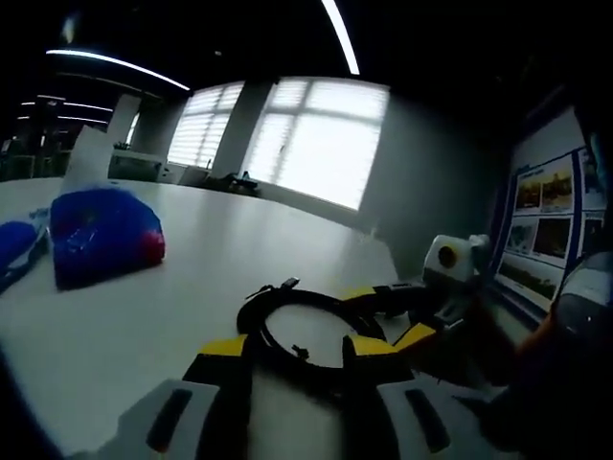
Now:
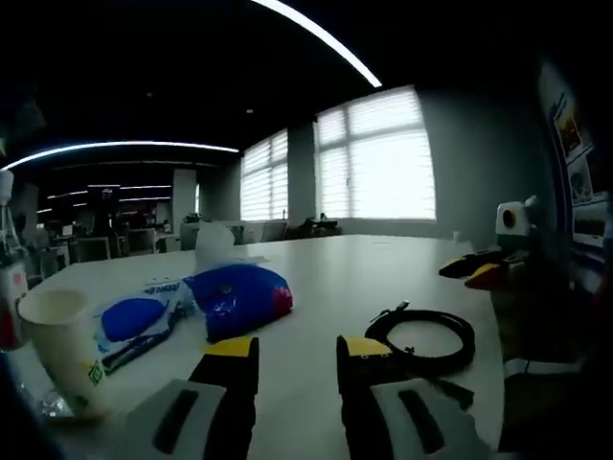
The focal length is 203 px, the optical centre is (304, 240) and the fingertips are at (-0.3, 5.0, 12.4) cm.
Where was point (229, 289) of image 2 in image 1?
[90, 218]
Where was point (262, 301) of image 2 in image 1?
[127, 242]
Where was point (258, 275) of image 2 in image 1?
[129, 208]
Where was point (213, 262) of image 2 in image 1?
[84, 181]
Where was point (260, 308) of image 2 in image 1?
[121, 251]
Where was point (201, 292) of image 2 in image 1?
[59, 217]
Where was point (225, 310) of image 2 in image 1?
[77, 246]
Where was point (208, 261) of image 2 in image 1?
[80, 179]
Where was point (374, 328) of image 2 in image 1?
[250, 308]
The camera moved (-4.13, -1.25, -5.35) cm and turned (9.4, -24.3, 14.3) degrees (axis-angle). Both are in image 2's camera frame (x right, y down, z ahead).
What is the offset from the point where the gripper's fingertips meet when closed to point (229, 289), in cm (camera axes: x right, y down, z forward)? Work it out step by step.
Match in image 1: (90, 218)
Lens distortion: too large to triangulate
Depth by eye ~ 23.3 cm
Right of the camera ~ -9.2 cm
Down from the camera ~ 6.0 cm
From the fingertips = (right, down, depth) - fingertips = (-9.2, 6.0, 23.3) - (-0.3, 5.0, 12.4) = (-8.9, 1.0, 10.9) cm
Between the fingers? no
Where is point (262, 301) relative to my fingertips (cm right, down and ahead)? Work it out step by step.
Match in image 1: (127, 242)
Lens distortion: too large to triangulate
Depth by eye ~ 24.4 cm
Right of the camera ~ -5.2 cm
Down from the camera ~ 7.6 cm
From the fingertips = (right, down, depth) - fingertips = (-5.2, 7.6, 24.4) - (-0.3, 5.0, 12.4) = (-4.9, 2.6, 12.0) cm
Between the fingers? no
